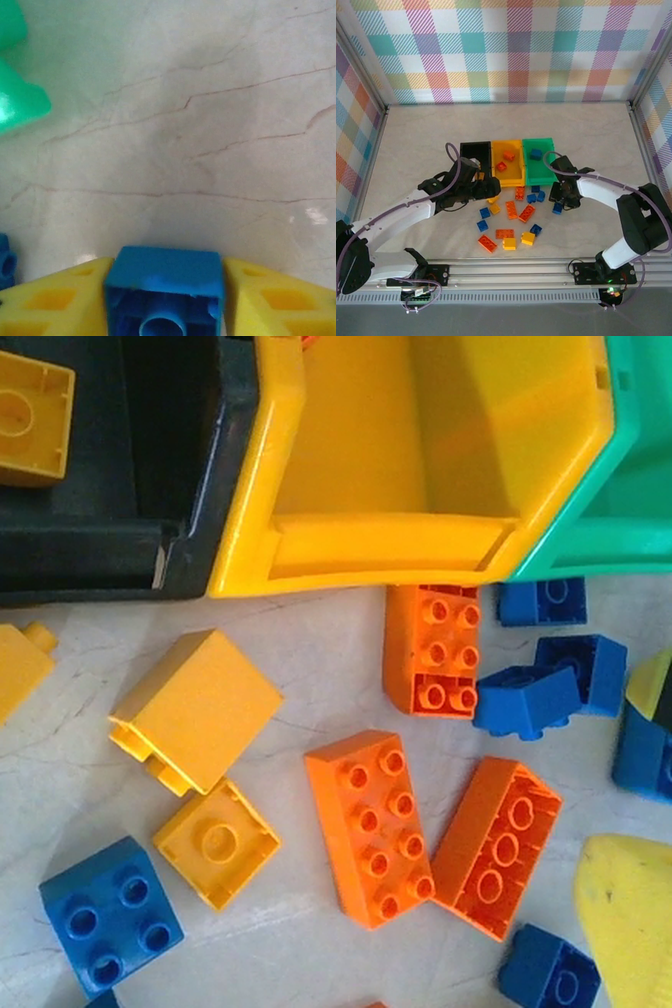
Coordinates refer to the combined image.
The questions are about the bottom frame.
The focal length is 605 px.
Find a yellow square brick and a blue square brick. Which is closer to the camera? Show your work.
Yellow square brick: at (215, 843), depth ≈ 19.8 cm
Blue square brick: at (110, 914), depth ≈ 17.3 cm
Comparison: 17.3 < 19.8
Closer to the camera: blue square brick
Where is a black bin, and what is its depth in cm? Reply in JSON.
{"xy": [17, 533], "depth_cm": 14.4}
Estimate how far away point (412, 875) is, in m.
0.218
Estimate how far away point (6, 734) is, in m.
0.181
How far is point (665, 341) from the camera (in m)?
0.272
